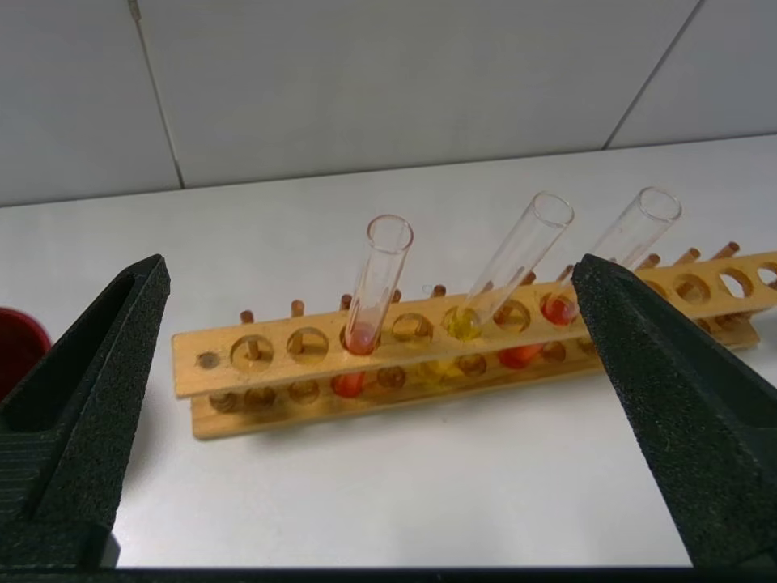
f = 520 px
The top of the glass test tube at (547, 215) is 18.8 cm above the table.
